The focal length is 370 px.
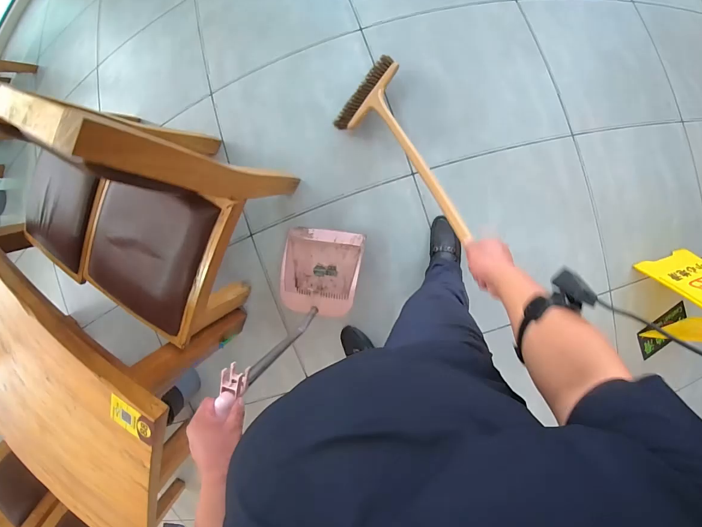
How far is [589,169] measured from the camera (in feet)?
3.696

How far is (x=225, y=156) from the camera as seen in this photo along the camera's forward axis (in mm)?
1322

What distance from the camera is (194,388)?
4.154 feet

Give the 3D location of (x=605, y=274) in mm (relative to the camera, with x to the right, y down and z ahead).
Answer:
(947, 11, 1155)

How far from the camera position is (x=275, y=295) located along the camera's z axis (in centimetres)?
129.7

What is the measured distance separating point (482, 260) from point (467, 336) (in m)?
0.125

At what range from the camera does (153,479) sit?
0.654m

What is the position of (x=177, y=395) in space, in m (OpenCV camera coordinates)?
(-0.681, 0.464, 1.229)

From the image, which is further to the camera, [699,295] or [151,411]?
[699,295]

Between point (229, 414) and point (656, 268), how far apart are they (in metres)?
1.426

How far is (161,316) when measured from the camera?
0.893 meters

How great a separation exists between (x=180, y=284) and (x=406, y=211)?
2.472 ft

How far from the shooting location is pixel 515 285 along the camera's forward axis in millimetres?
443

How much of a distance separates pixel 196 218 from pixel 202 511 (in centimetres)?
66.0

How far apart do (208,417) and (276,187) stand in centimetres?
79.8

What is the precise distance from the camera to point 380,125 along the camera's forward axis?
1213 millimetres

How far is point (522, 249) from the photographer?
1197mm

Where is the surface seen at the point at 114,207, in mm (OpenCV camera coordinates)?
(-614, -167, 808)

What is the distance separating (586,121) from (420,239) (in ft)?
2.572
